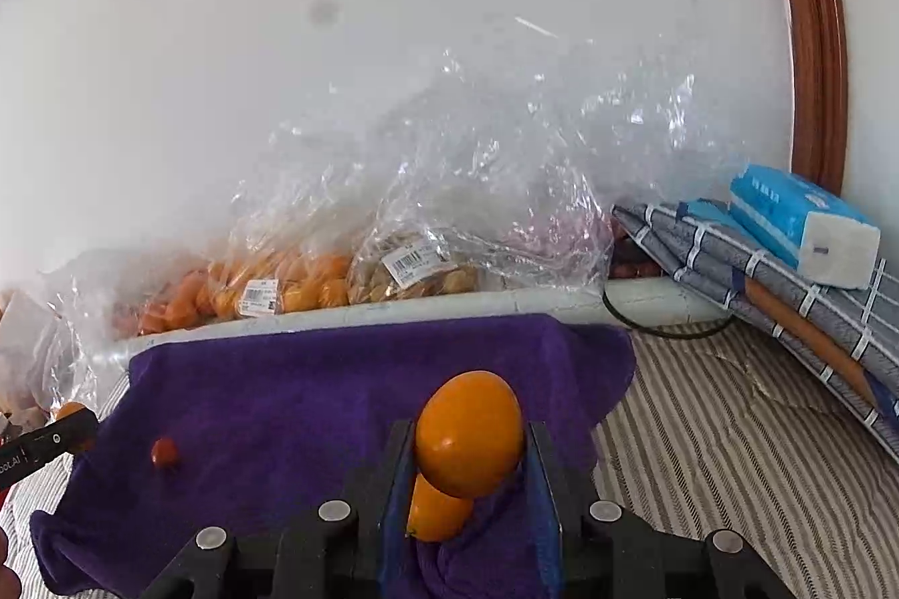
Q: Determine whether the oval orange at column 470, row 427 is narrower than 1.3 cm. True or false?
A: false
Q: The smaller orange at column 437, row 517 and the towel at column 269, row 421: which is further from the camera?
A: towel
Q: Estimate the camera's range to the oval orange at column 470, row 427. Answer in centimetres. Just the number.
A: 11.0
